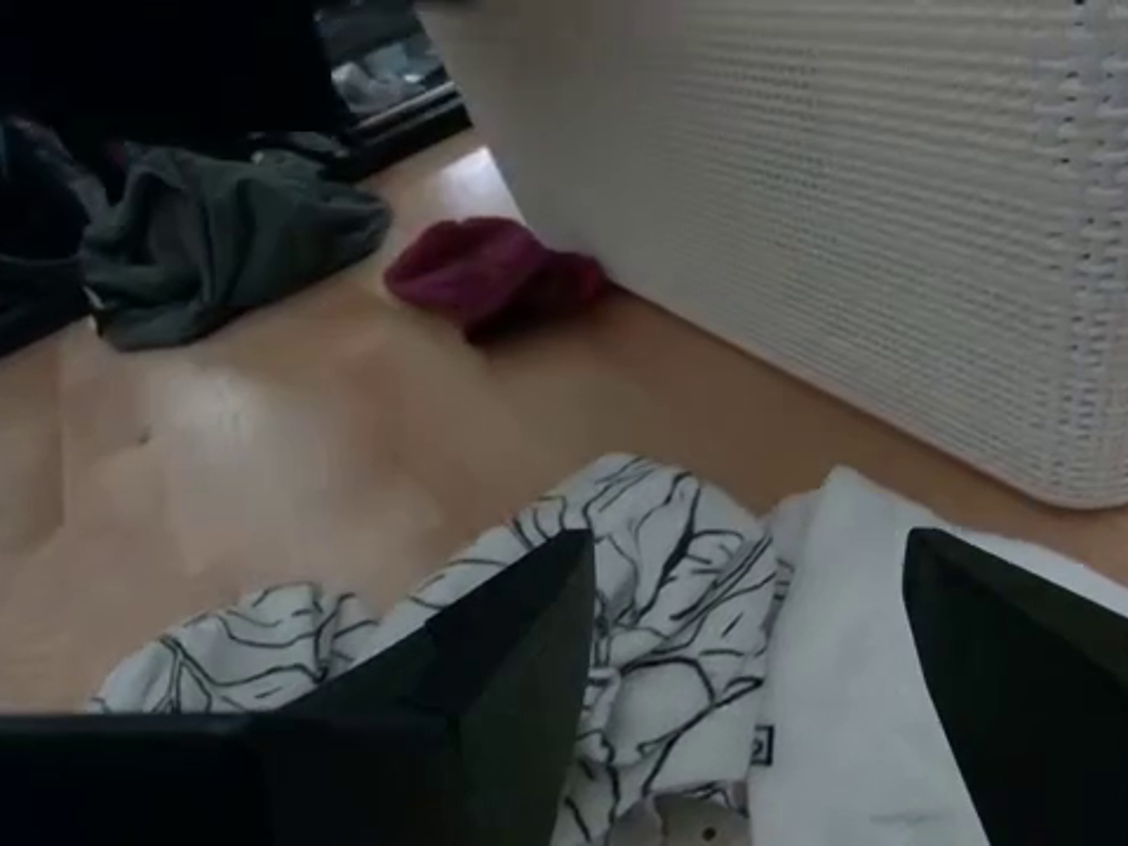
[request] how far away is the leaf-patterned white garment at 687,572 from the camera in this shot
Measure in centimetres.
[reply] 16.6 centimetres
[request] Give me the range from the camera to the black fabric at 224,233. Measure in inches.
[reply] 17.2 inches
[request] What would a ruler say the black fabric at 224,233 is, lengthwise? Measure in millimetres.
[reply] 153 millimetres
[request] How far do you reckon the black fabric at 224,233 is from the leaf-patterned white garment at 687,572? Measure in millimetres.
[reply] 404 millimetres
